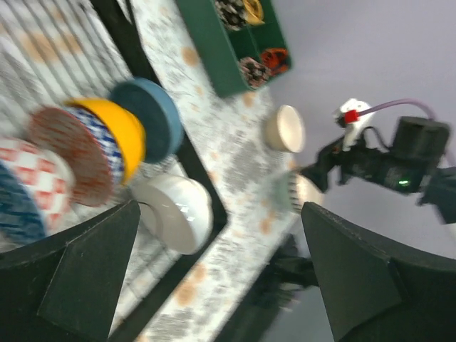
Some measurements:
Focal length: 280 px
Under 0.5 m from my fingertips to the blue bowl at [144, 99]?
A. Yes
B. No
A
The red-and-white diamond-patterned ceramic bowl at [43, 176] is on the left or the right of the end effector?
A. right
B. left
B
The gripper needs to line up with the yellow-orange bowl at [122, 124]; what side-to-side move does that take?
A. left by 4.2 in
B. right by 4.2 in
A
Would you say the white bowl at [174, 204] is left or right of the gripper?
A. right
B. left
B
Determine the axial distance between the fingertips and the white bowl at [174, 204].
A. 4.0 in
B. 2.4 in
A
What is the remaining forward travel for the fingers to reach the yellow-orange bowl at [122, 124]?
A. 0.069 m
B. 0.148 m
B
